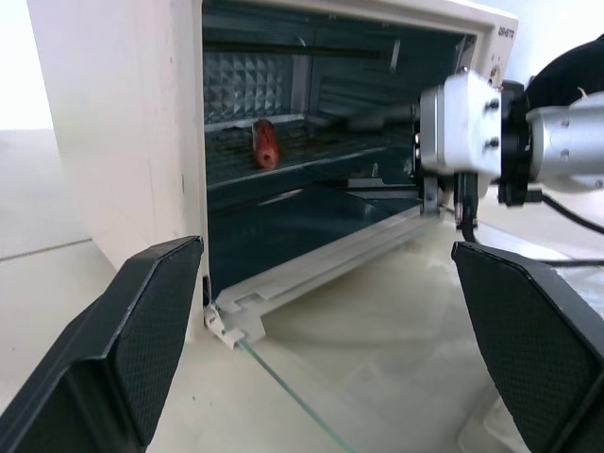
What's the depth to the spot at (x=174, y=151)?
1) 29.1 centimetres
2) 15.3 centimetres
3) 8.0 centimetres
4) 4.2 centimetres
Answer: 2
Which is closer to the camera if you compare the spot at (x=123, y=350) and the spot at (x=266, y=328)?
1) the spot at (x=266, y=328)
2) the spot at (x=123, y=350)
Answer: 2
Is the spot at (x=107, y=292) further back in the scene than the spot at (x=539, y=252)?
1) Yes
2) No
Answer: 2
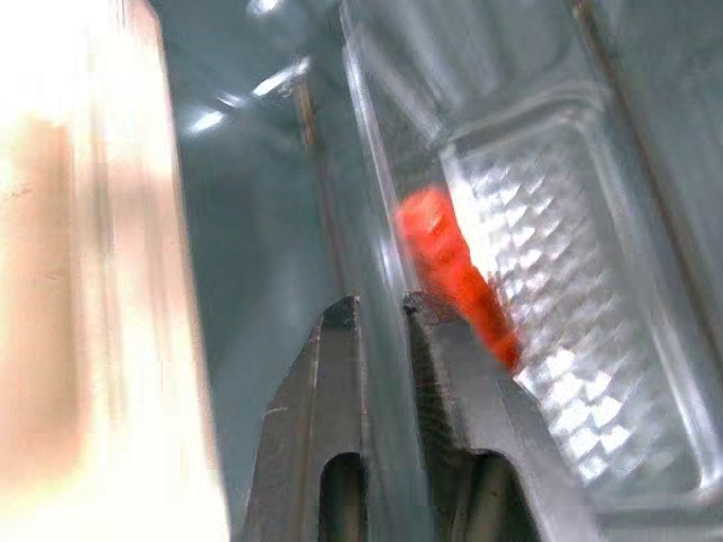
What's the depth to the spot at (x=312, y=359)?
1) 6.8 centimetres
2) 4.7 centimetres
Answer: 1
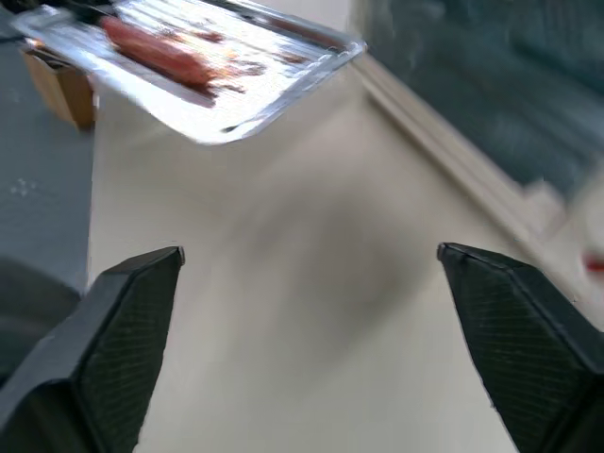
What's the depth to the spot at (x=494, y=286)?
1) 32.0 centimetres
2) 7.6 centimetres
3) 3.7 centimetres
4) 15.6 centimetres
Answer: 2
